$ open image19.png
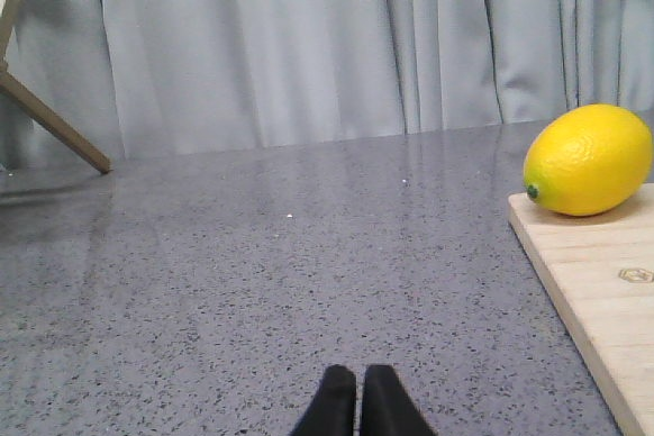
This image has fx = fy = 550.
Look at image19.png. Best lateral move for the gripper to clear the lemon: left.
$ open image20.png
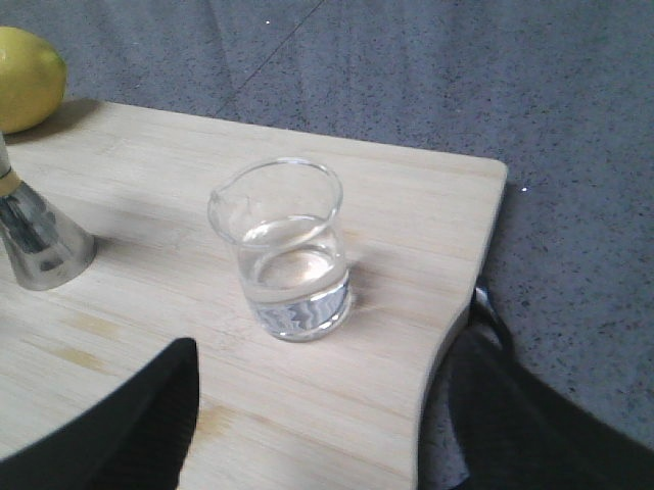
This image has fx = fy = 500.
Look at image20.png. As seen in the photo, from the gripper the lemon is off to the left.
